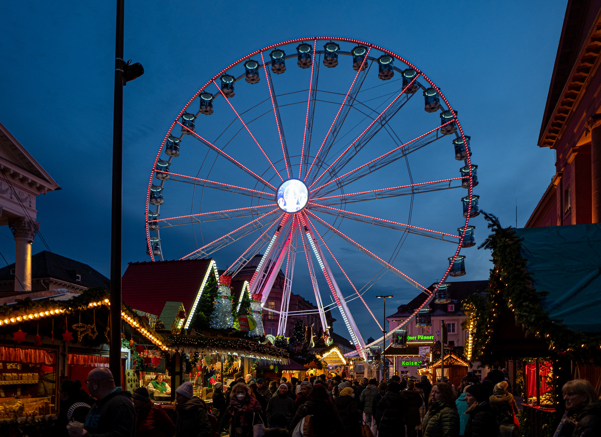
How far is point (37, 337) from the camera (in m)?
8.945
